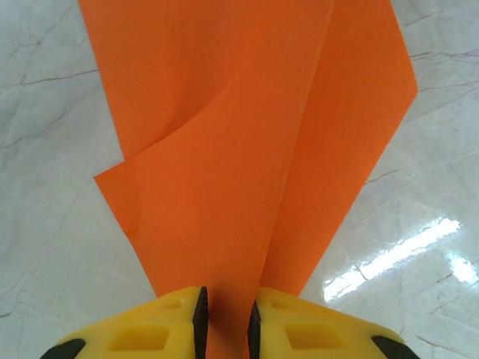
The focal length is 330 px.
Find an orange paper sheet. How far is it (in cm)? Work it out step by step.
Location: (259, 95)
Endpoints: (98, 185), (379, 154)
Size in the image = √((379 − 98)² + (185 − 154)²) = 283 px
Real size ≈ 9.0 cm
Distance from the camera = focal length × real size / size in the image = 330 × 9.0 / 283 = 10.5 cm
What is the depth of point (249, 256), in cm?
10.0
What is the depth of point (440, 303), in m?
0.102
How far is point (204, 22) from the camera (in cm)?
10.2
